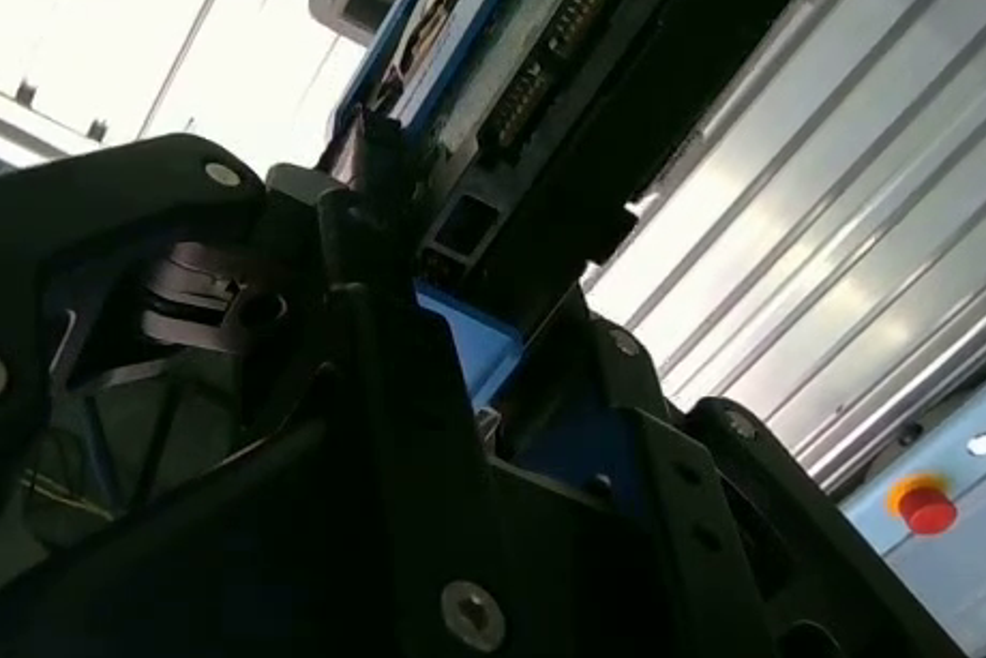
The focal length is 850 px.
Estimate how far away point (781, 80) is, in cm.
43.3
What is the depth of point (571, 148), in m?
0.117
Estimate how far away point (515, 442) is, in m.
0.131
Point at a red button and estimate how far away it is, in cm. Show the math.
Location: (931, 515)
Endpoints: (907, 491), (947, 531)
Span in pixels = sqrt((947 - 907)^2 + (531 - 491)^2) = 57 px
Physical span: about 3.2 cm
Depth = focal length * physical span / span in pixels = 850 * 3.2 / 57 = 47.7 cm
